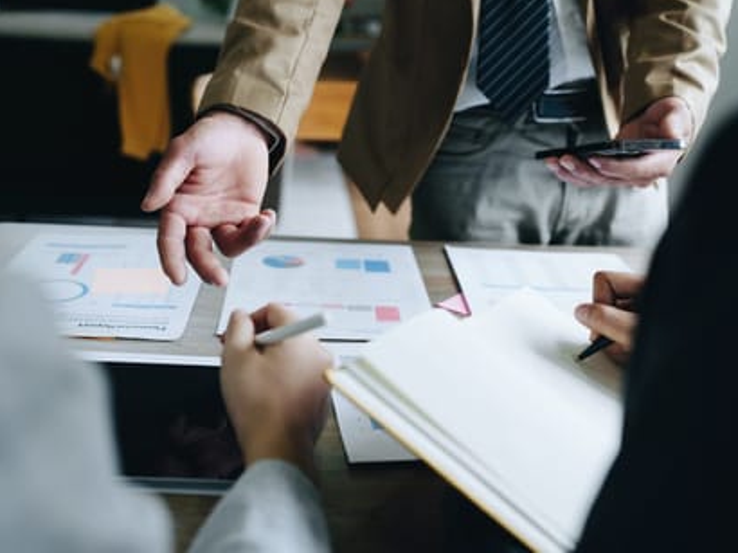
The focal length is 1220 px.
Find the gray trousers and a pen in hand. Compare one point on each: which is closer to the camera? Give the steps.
Gray trousers: at (526, 190), depth ≈ 184.7 cm
Pen in hand: at (292, 330), depth ≈ 110.4 cm
Compare the depths: 110.4 < 184.7
Answer: pen in hand
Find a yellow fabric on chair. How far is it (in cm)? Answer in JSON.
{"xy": [139, 72], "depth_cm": 343.0}
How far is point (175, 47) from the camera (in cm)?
346.0
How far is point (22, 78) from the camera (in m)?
3.386
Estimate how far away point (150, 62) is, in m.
3.466
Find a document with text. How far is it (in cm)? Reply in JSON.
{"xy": [330, 285], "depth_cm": 151.7}
